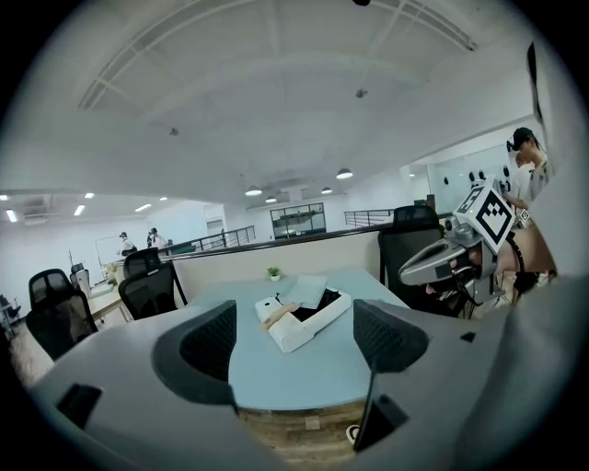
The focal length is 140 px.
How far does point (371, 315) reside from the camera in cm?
6.5

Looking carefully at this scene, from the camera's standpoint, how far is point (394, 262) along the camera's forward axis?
0.81 m

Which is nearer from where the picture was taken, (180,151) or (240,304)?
(240,304)

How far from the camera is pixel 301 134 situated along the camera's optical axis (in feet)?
10.58

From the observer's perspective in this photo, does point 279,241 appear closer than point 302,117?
Yes

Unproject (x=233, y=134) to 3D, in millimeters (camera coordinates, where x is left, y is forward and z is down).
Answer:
(1479, 2737, -2362)

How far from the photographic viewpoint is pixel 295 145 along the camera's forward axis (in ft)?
12.18

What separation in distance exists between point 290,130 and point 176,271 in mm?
3653

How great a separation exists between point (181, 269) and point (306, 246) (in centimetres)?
108.7

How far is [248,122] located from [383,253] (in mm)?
3418

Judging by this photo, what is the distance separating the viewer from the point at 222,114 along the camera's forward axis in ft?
6.64

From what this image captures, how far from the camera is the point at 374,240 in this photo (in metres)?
0.96

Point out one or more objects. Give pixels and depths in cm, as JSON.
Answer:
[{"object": "pan", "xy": [305, 291], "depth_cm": 56.6}]

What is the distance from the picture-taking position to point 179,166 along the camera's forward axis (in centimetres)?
240.1

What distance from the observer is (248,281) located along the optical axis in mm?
979

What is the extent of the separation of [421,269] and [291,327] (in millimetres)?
401

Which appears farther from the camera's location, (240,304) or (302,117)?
(302,117)

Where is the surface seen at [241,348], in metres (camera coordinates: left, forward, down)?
(0.193, 0.395, 0.412)
